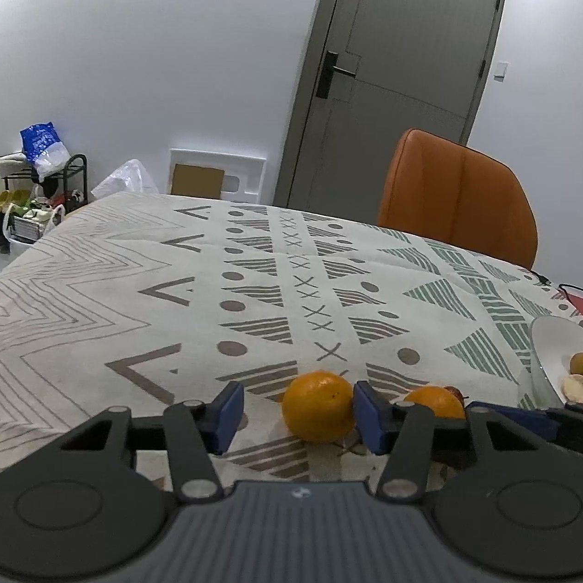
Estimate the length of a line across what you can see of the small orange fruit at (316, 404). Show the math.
Actual size ≈ 3.7 cm
Edge pixels: (315, 371), (319, 442)
Apparent size = sqrt((319 - 315)^2 + (442 - 371)^2) = 71 px
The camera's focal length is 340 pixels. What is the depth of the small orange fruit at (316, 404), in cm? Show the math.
Distance = focal length * actual size / apparent size = 340 * 3.7 / 71 = 17.7 cm
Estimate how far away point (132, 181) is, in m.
1.309
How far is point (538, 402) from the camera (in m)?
0.222
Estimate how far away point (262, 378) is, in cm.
19.9
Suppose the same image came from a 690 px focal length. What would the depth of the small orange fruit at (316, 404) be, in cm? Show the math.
Distance = focal length * actual size / apparent size = 690 * 3.7 / 71 = 36.0 cm
